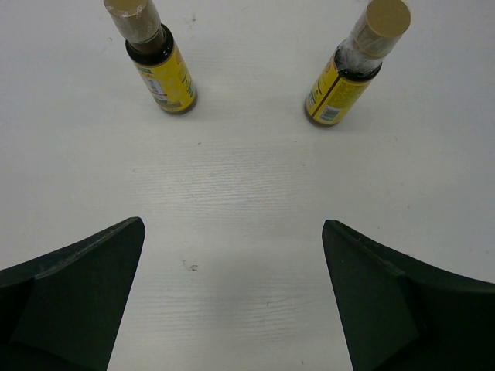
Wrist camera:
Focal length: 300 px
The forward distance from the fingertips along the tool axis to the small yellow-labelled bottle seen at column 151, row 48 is 13.0 centimetres.
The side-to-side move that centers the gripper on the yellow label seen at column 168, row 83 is 6.0 centimetres to the left.
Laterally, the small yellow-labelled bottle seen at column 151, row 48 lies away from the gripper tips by 6.1 centimetres to the left.
